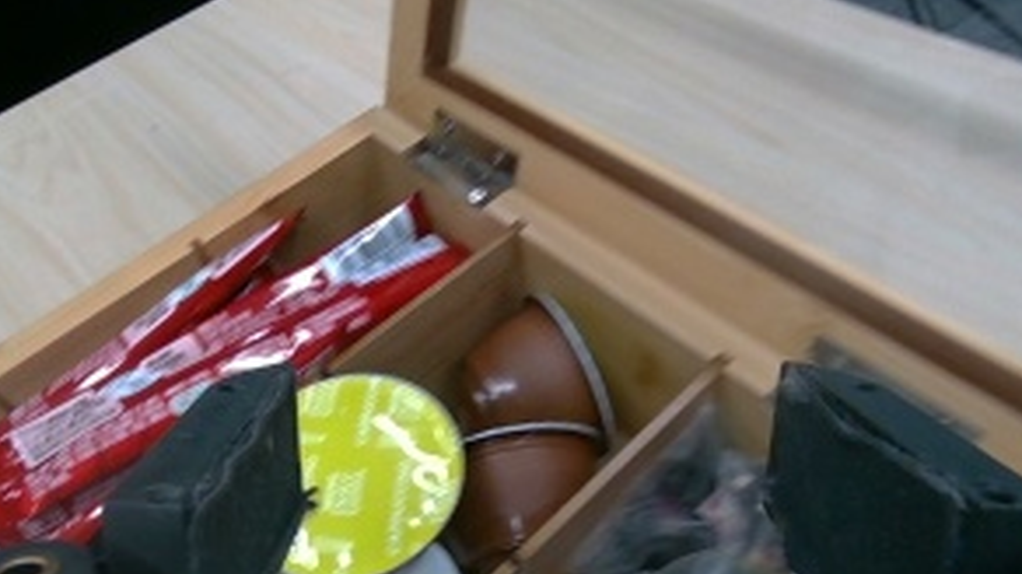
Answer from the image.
(1) In a left-right mirrored copy of the photo, which side of the metal hinge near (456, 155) is the lid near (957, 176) on, left or right?
Solution: left
(2) To drag the lid away from the metal hinge, should I pull it rightward in the picture?
Solution: yes
